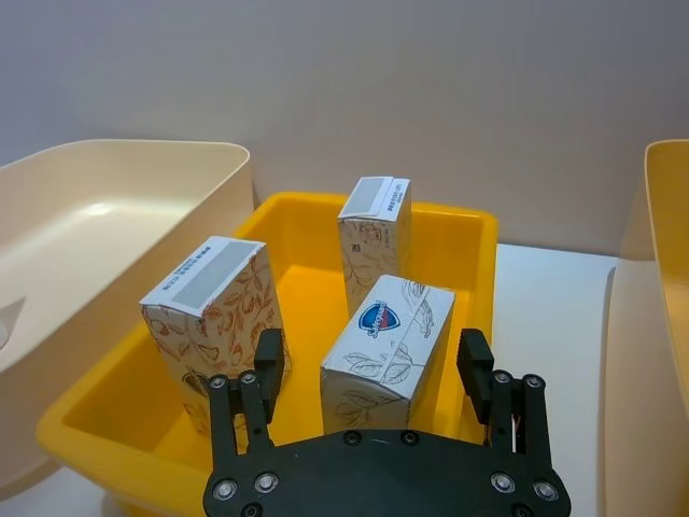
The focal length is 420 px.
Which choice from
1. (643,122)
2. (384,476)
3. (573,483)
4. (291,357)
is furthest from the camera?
(643,122)

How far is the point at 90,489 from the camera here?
221 mm

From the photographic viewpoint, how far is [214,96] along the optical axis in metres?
0.419

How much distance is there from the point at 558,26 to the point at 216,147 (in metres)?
0.323

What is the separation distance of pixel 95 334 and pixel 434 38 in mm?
317

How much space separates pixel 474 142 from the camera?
1.209 feet

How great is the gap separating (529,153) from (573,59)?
0.076 meters

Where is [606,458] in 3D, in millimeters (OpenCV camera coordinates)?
(137, 105, 220)

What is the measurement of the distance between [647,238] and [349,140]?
267mm

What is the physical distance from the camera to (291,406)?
0.261 metres

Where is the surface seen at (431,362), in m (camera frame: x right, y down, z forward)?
(0.032, 0.039, 0.159)

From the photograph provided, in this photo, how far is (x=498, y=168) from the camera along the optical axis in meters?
0.374

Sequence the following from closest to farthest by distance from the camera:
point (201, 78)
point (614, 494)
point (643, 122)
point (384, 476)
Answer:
point (384, 476) → point (614, 494) → point (643, 122) → point (201, 78)

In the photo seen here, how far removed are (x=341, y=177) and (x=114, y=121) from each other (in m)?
0.273

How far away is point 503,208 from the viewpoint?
0.393 meters

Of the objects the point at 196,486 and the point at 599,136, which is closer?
the point at 196,486

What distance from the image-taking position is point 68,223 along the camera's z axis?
470mm

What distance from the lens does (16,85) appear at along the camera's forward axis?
49.0 cm

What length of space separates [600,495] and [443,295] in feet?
0.455

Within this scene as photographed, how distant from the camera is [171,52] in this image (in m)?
0.407

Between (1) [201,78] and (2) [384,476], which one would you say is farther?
(1) [201,78]

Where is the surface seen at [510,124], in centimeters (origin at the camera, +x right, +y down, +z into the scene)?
(13.7, -11.2, 35.1)

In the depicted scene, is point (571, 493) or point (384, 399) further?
point (571, 493)
